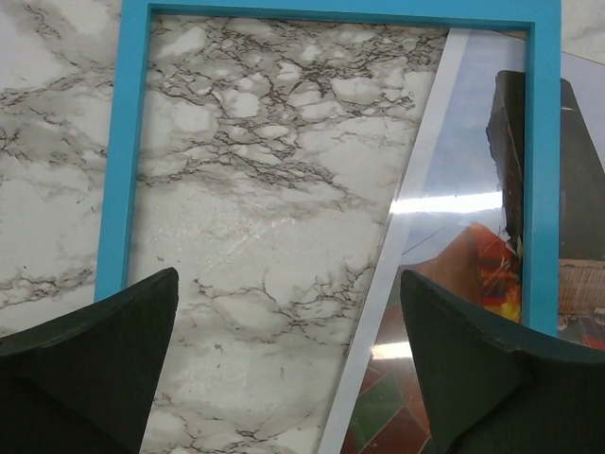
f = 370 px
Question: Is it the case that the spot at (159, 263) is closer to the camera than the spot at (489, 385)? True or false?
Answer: false

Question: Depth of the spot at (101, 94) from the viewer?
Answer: 11.8 in

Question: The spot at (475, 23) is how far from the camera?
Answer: 11.7 in

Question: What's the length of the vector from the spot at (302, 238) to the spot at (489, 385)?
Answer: 8.6 in

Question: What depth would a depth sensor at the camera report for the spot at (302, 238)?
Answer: 11.5 in

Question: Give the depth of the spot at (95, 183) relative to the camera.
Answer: 11.6 in

